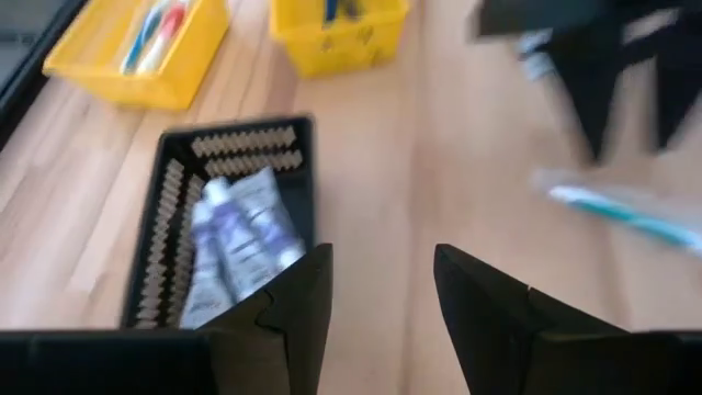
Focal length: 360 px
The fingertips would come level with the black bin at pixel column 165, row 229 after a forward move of 0.119 m.
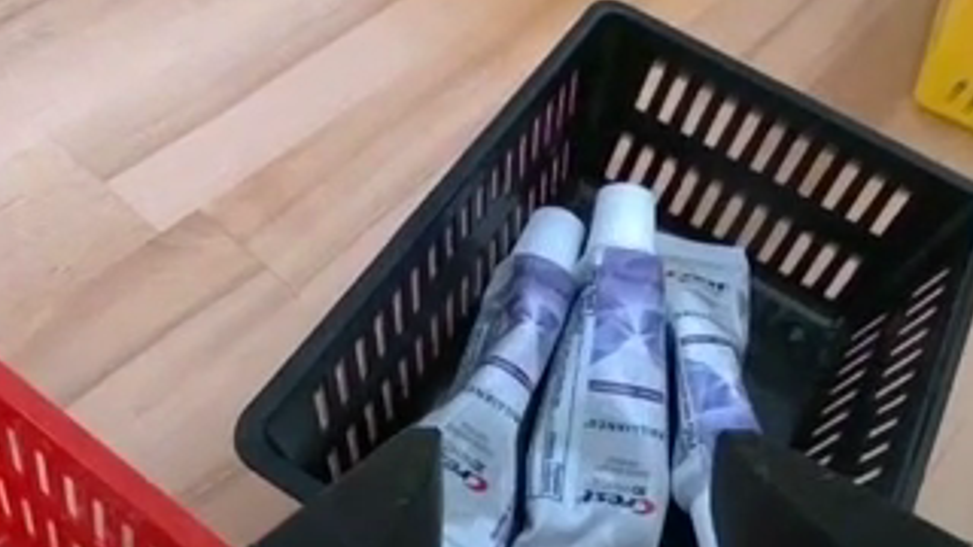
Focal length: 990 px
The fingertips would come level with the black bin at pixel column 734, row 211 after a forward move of 0.166 m.
